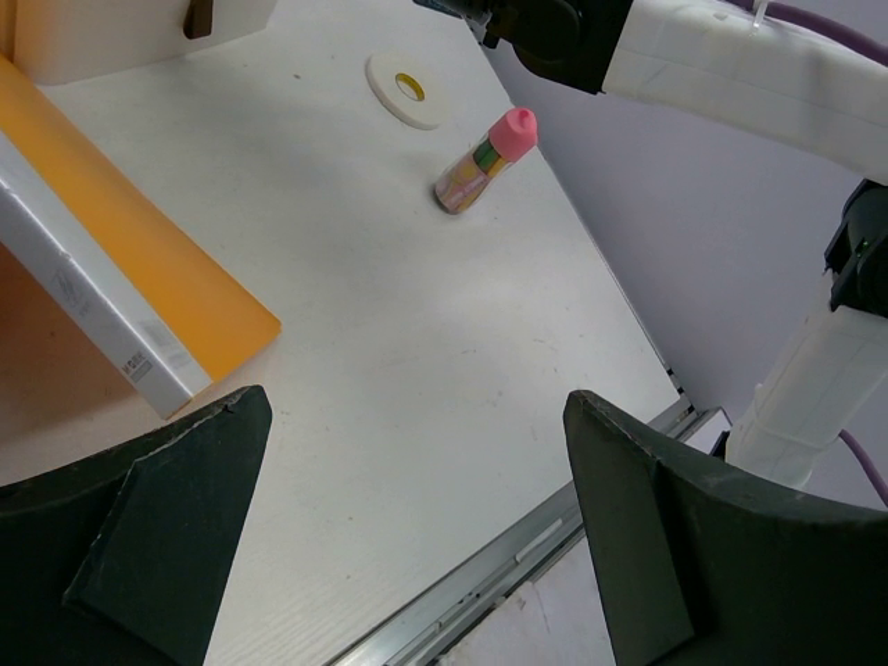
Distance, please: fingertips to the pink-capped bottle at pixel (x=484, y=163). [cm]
I estimate 44.4 centimeters.
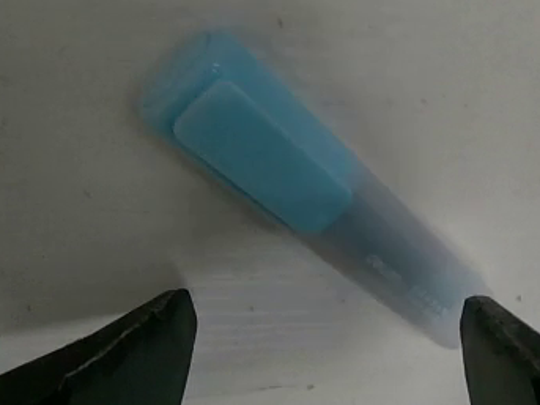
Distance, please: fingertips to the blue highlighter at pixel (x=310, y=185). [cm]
I estimate 3.4 centimeters.
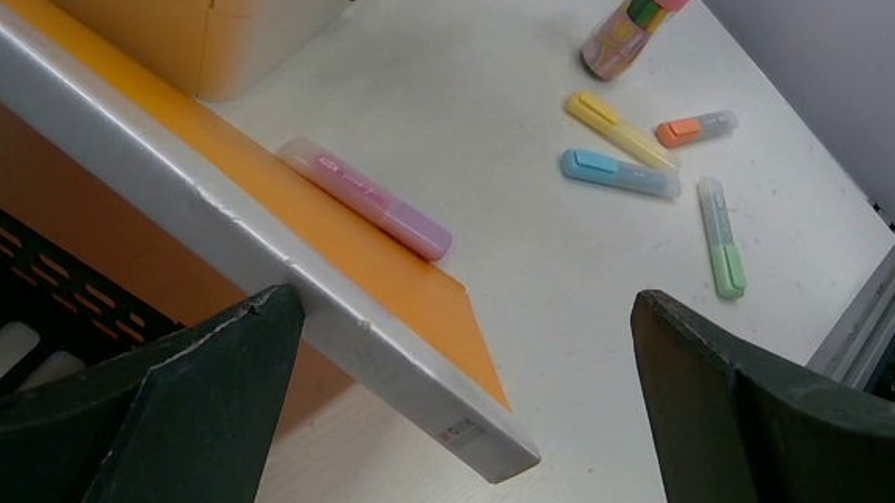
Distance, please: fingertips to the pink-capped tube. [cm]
I estimate 43.6 centimeters.
